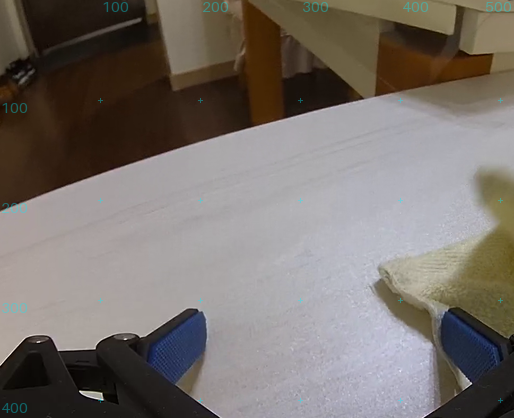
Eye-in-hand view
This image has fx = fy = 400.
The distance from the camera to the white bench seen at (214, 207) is 8.6 in.
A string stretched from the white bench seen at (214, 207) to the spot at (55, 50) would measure 118.4 in.
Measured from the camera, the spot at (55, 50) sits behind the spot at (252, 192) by 91.2 in.
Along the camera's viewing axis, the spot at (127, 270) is 7.7 in out.
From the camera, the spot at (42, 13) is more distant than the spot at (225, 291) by 88.7 in.
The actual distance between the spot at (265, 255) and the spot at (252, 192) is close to 1.9 in.
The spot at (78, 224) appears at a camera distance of 8.9 in.
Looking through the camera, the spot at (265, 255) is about 7.5 in away.
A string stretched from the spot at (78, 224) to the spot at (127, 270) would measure 2.3 in.
